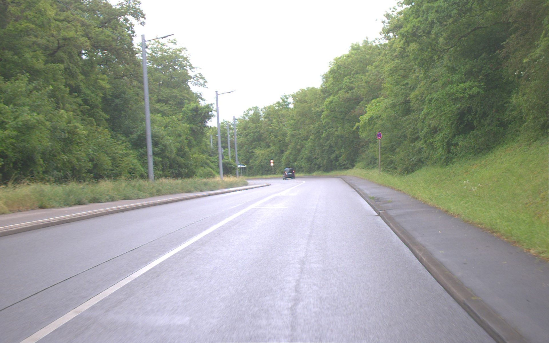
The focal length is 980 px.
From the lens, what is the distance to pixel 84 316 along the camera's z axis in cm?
917

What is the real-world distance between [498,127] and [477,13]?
8.92 meters

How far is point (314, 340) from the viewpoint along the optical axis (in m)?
8.10

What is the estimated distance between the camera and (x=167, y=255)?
14965 millimetres

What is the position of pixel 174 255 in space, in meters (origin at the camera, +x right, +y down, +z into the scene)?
(-1.50, 1.33, 14.94)

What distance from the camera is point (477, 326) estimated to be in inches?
337

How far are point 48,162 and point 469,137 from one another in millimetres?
20838

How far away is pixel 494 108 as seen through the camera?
4644 centimetres

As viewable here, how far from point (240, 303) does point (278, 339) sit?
195cm

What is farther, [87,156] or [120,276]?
[87,156]

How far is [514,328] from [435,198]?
19023 millimetres

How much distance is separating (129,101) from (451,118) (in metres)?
28.4

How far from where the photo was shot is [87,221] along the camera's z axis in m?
24.3

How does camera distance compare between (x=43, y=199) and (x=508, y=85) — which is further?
(x=508, y=85)

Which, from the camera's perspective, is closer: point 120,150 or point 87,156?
point 87,156

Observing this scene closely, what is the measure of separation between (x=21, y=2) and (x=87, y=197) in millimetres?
19123

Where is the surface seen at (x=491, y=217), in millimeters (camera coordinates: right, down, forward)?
(3893, 867, 17398)

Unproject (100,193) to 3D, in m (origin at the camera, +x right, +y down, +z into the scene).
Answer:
(-6.49, 0.97, 37.00)

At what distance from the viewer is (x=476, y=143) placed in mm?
44840

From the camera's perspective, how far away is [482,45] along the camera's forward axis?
48261 millimetres

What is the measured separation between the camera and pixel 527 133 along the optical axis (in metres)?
43.0

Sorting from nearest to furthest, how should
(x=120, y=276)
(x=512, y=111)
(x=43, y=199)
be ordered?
(x=120, y=276) → (x=43, y=199) → (x=512, y=111)

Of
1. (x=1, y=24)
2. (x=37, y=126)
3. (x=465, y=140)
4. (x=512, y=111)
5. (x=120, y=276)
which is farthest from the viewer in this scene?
(x=1, y=24)
